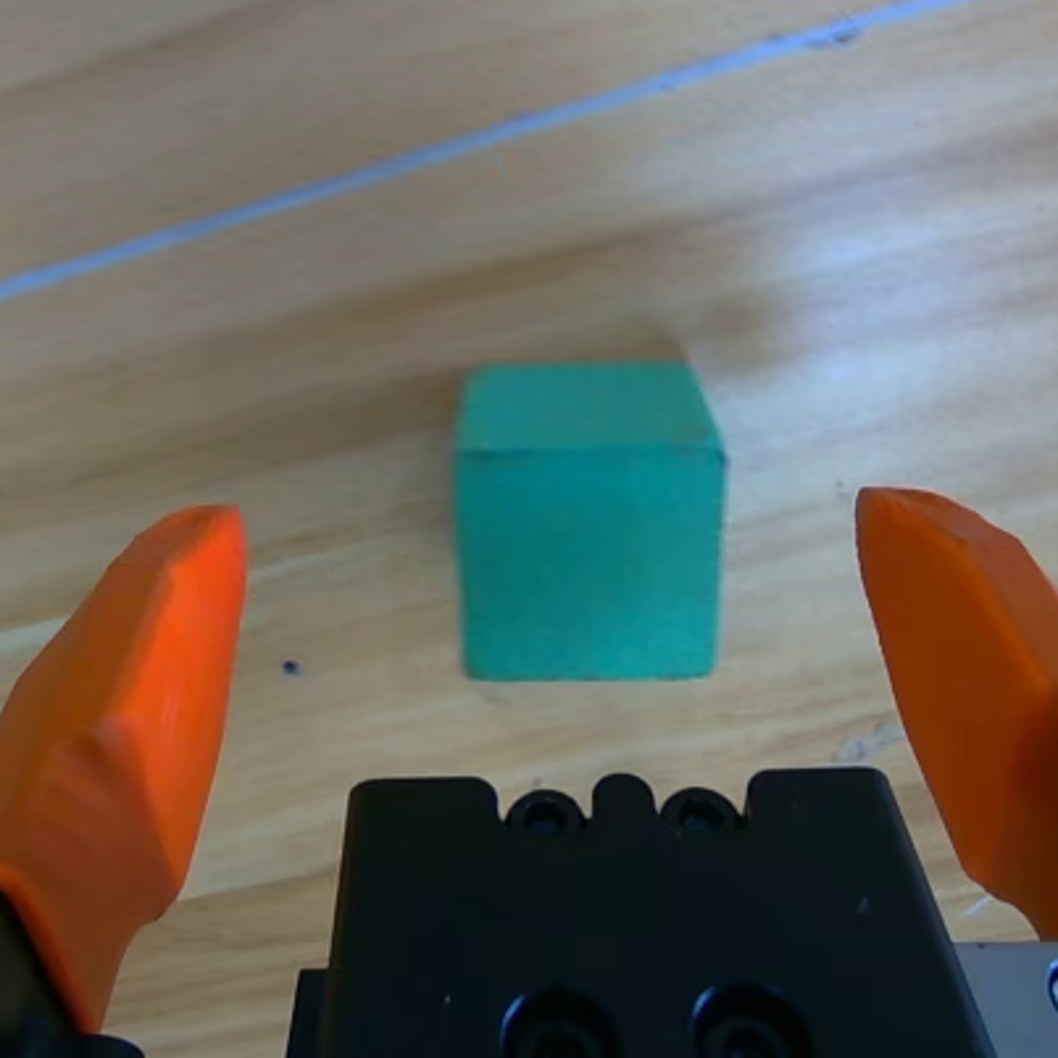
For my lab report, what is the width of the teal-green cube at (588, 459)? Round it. 4 centimetres
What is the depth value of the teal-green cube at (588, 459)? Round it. 15 centimetres
